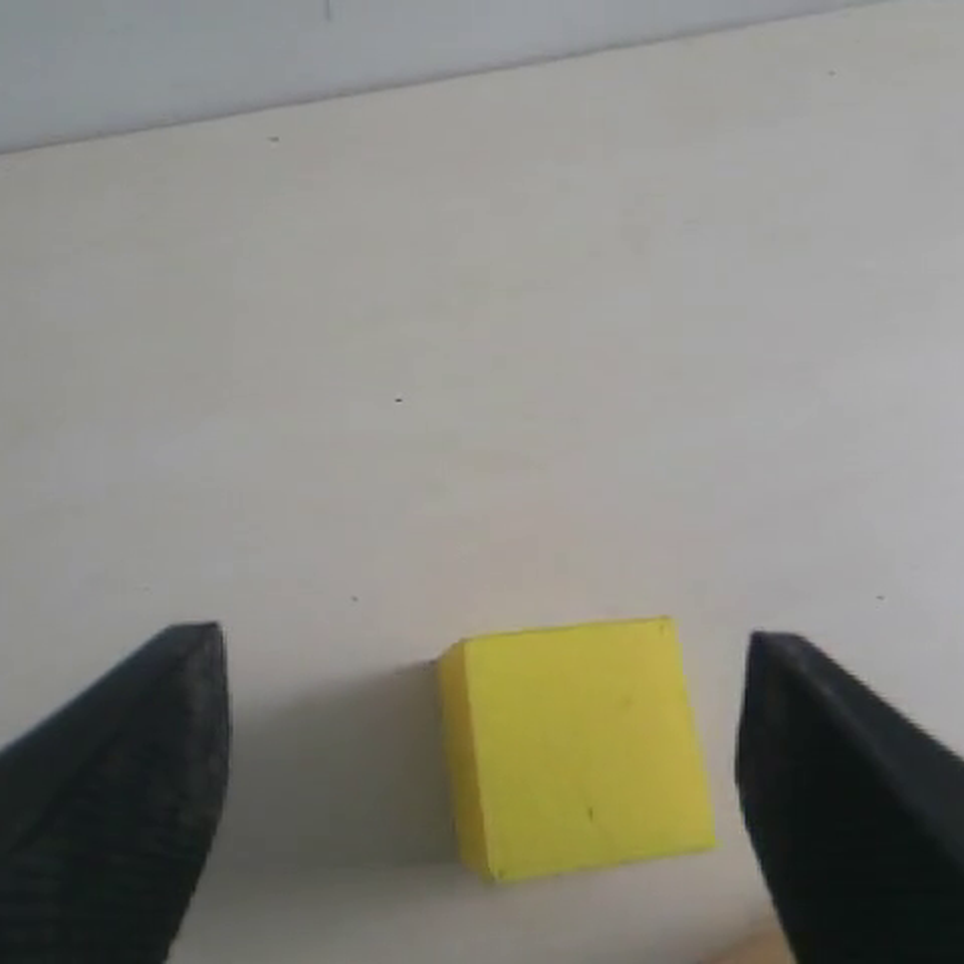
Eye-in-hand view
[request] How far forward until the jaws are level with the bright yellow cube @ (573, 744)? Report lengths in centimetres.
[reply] Roughly 11.4 cm.
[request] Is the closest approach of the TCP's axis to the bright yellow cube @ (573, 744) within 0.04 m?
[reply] No.
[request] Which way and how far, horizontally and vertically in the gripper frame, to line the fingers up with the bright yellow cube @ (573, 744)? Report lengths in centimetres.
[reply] 2.1 cm right, then 9.5 cm down.
